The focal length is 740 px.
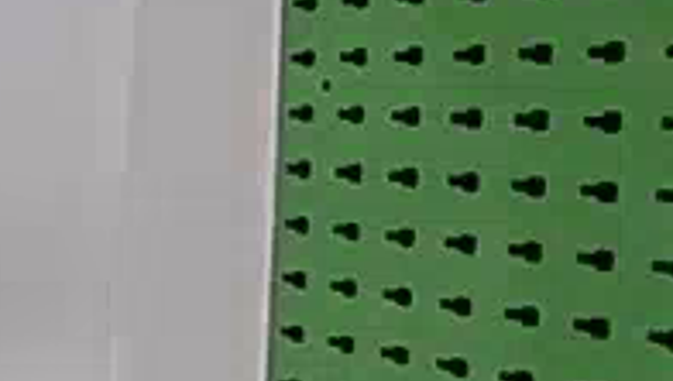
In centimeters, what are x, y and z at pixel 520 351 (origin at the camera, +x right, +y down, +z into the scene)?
(13.8, 12.3, 60.0)

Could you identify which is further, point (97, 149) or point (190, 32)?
point (190, 32)

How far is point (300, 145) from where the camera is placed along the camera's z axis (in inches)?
26.61

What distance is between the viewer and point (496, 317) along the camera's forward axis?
0.607 metres

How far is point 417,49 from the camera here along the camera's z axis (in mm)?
635

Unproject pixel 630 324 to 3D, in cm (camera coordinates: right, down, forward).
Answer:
(20.6, 9.4, 56.4)

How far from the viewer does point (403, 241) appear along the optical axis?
0.647 meters

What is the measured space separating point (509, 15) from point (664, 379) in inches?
11.19

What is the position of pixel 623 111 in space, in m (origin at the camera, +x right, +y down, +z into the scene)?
(0.201, -0.057, 0.556)

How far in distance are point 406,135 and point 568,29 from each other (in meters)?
0.148

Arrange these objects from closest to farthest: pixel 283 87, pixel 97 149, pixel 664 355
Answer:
pixel 97 149
pixel 664 355
pixel 283 87

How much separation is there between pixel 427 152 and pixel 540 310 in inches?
5.86

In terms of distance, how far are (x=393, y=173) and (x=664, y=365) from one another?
24.1cm

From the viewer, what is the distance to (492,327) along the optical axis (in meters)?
0.608

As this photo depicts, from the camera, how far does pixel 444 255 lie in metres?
0.622

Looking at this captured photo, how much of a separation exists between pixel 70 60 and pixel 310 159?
0.265 metres

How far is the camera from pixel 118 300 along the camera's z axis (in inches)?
20.31

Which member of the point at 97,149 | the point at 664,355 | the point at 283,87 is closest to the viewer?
the point at 97,149

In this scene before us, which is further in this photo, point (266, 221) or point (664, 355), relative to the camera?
point (266, 221)

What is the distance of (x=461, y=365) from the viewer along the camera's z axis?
0.629 m

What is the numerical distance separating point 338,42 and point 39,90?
0.289 m

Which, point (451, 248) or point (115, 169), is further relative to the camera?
point (451, 248)

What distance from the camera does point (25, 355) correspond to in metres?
0.445
